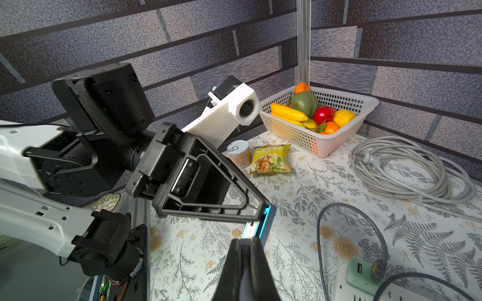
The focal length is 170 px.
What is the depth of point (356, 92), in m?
0.583
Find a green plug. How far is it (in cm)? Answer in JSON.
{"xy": [359, 270], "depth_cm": 24.4}
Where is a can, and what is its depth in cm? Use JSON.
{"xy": [238, 148], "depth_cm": 55.7}
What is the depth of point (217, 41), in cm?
55.1
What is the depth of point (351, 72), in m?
0.573
